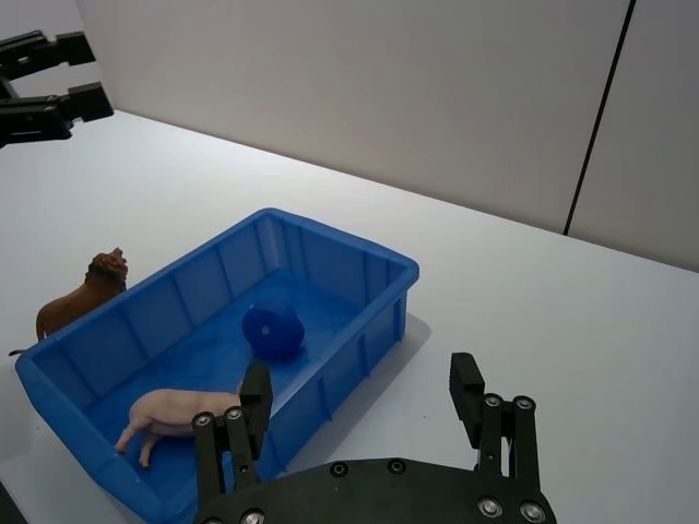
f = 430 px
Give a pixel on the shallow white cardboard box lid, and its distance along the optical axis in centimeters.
I don't see any shallow white cardboard box lid in this image.
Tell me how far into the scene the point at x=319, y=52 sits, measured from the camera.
I'd estimate 57.0 centimetres.
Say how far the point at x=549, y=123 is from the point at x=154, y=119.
Approximately 78.1 centimetres.
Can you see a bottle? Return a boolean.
false
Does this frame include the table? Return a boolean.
true
